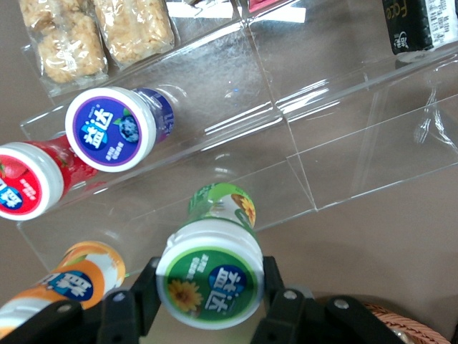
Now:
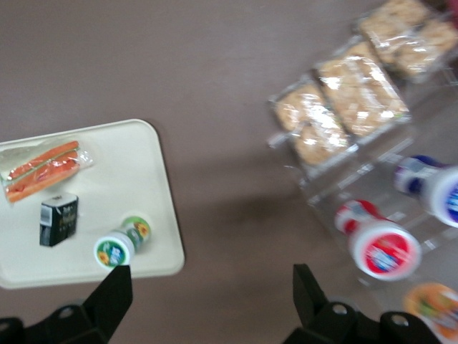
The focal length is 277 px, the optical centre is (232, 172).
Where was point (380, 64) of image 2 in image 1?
out of view
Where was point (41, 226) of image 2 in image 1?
out of view
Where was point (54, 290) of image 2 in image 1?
out of view
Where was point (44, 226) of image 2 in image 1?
out of view
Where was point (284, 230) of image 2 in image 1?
hidden
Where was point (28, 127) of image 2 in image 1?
out of view
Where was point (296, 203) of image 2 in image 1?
hidden
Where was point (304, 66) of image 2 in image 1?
out of view
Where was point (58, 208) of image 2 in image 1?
out of view
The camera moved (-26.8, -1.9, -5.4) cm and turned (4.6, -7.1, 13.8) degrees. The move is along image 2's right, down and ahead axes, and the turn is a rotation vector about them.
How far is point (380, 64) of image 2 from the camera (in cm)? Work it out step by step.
In image 1: out of view, so can't triangulate
Depth ≈ 34.0 cm
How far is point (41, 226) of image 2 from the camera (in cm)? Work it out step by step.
In image 1: out of view, so can't triangulate
Depth ≈ 42.7 cm
